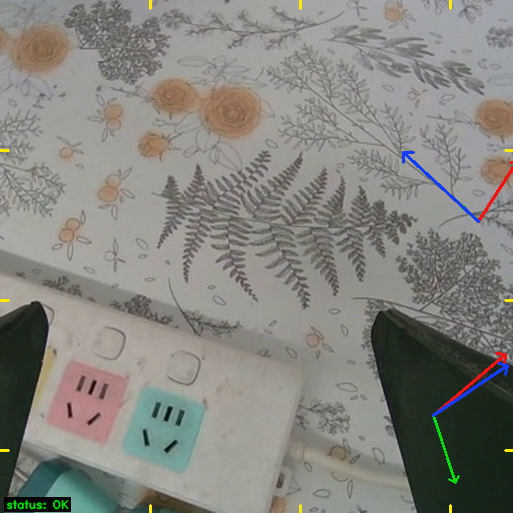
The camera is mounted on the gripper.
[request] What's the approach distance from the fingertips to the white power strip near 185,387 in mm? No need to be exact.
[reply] 38 mm
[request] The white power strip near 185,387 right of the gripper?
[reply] nope
